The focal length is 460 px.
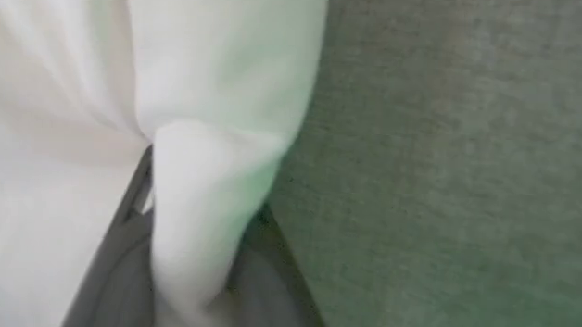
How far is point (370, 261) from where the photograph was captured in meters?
0.100

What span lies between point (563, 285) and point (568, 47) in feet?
0.130

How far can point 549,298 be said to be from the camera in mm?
90

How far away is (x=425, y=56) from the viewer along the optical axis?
90mm

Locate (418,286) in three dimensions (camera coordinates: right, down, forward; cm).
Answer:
(2.3, 2.3, 9.7)

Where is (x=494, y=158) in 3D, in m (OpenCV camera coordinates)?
(0.035, -0.001, 0.089)

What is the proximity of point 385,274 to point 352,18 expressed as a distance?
51mm

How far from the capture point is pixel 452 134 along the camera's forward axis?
0.090 metres

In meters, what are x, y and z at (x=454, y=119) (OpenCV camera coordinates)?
(0.029, -0.008, 0.090)

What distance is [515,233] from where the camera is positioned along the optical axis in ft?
0.294

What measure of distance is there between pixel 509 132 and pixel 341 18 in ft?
0.119

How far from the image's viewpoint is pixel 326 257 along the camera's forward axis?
0.338ft

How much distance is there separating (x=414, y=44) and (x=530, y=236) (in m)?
0.038

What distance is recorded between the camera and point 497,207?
0.090m

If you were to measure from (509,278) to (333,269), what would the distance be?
0.031 metres

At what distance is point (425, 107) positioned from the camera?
0.091 metres

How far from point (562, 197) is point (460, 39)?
1.22 inches

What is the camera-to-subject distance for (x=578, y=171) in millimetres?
85
